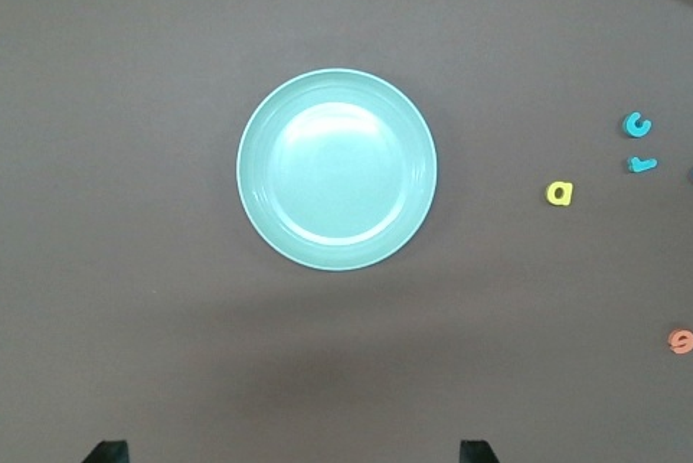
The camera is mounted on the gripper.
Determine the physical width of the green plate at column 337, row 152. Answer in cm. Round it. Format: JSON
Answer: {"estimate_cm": 20}
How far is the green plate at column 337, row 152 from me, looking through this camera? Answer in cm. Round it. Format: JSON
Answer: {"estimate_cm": 57}
